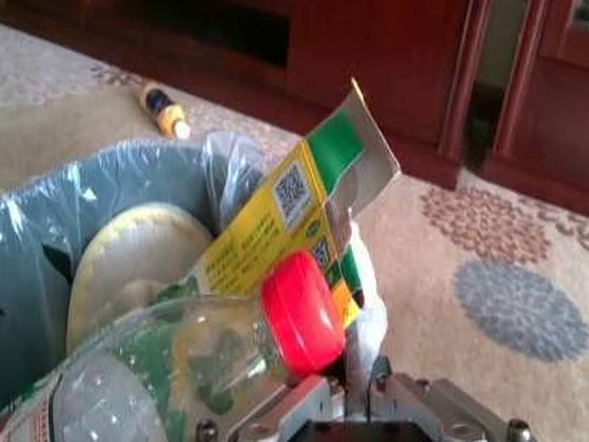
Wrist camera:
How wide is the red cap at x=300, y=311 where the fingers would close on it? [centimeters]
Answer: I'd put it at 2.3 cm.
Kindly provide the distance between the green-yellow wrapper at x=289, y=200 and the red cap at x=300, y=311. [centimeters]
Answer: Estimated: 6.9 cm.
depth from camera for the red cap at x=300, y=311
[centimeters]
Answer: The red cap at x=300, y=311 sits about 15.7 cm away.
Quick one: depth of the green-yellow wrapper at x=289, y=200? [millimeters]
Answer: Roughly 219 mm from the viewpoint.
